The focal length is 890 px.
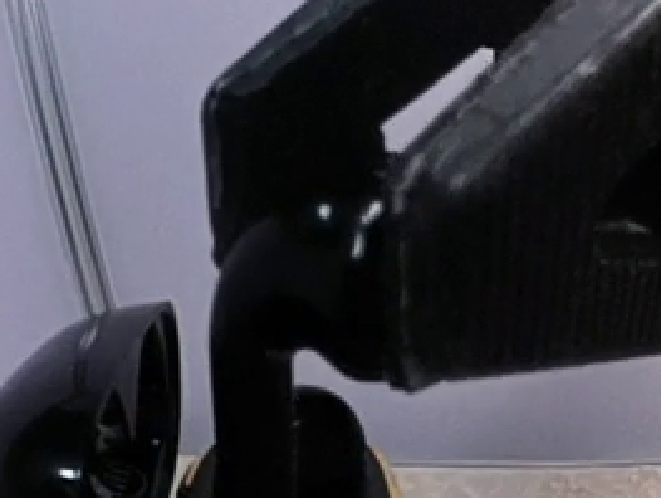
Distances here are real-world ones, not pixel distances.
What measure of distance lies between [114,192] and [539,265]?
3.027 feet

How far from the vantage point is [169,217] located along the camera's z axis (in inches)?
36.66

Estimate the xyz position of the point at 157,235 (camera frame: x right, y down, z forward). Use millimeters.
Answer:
(-186, -14, 942)

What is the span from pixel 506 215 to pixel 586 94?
0.010 metres

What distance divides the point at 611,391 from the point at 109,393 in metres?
0.784

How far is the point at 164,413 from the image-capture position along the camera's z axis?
0.100m

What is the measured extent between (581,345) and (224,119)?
0.034 m

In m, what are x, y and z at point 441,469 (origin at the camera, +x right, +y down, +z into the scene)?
(0.103, 0.202, 0.799)

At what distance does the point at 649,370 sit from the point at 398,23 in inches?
30.87

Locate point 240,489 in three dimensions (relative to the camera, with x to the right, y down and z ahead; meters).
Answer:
(-0.008, 0.021, 0.075)

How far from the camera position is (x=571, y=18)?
0.064 meters

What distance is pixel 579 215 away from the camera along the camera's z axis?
63 mm

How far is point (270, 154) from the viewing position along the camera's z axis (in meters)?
0.071

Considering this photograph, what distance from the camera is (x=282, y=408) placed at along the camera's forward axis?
73 millimetres

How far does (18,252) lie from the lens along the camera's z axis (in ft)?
2.943

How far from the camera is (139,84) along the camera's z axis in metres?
0.895

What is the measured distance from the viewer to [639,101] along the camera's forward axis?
6.2cm
